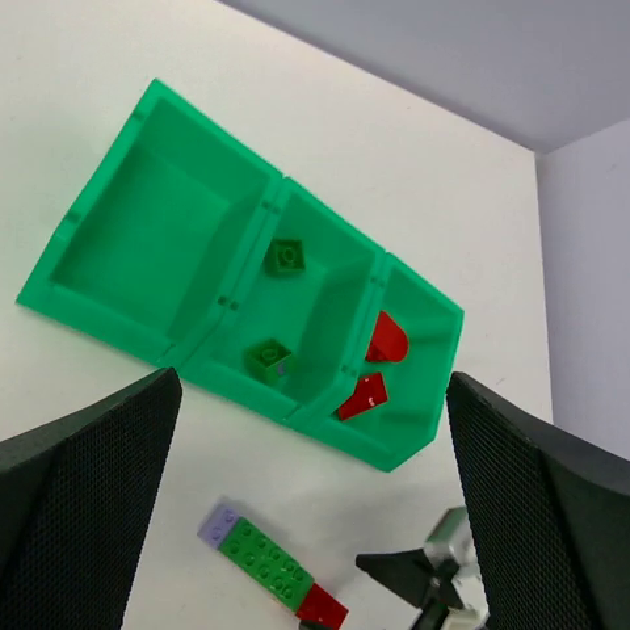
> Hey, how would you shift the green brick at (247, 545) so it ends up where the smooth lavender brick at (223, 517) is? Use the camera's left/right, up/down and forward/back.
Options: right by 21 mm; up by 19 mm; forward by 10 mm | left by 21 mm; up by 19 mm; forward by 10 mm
left by 21 mm; up by 19 mm; forward by 10 mm
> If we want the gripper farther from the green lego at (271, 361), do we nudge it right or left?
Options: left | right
right
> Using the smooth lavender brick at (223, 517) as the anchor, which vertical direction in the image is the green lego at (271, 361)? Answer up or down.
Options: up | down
up
